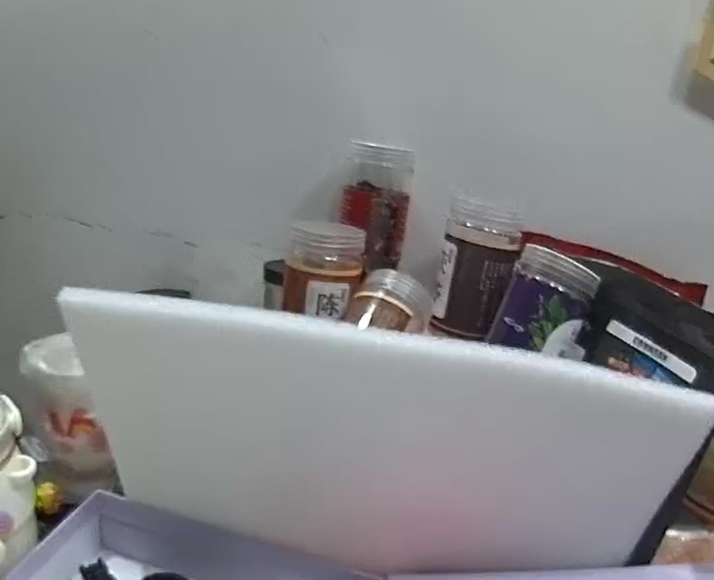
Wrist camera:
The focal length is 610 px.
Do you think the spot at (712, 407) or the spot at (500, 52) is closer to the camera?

the spot at (712, 407)

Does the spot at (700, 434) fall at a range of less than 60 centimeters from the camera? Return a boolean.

true

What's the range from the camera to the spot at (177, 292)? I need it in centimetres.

62.2 centimeters

